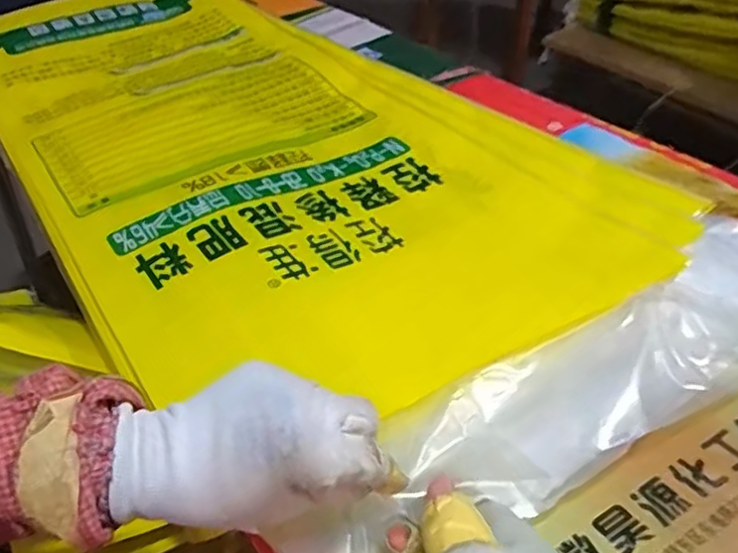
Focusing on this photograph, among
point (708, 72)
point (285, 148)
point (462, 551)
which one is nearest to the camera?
point (462, 551)

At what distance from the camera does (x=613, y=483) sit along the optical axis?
0.409 meters

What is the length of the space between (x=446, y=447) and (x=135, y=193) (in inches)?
14.56

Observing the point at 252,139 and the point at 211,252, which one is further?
the point at 252,139

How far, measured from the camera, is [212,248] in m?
0.514

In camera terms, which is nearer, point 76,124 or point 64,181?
point 64,181

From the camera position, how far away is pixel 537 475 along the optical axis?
383 mm

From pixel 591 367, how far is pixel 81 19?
2.649 feet

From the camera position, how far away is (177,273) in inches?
19.47

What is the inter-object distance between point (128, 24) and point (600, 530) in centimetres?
84.5

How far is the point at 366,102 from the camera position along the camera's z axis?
0.736 meters

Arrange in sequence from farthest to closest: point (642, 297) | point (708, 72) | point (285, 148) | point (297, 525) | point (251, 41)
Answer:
point (708, 72) > point (251, 41) > point (285, 148) > point (642, 297) > point (297, 525)

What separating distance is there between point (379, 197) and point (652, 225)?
209mm

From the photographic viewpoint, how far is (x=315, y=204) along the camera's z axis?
0.574 metres

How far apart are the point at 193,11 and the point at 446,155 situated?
494mm

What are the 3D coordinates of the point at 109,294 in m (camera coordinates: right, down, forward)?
(-0.202, 0.013, 0.492)

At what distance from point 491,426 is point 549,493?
0.046 metres

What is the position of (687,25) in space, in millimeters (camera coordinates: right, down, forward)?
(763, -616, 1815)

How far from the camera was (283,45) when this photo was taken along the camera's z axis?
83.9 cm

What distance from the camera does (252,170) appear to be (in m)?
0.607

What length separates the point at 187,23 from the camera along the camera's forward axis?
2.968 feet

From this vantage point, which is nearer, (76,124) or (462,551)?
(462,551)

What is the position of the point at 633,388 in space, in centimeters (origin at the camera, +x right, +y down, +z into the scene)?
(15.1, 6.6, 42.1)
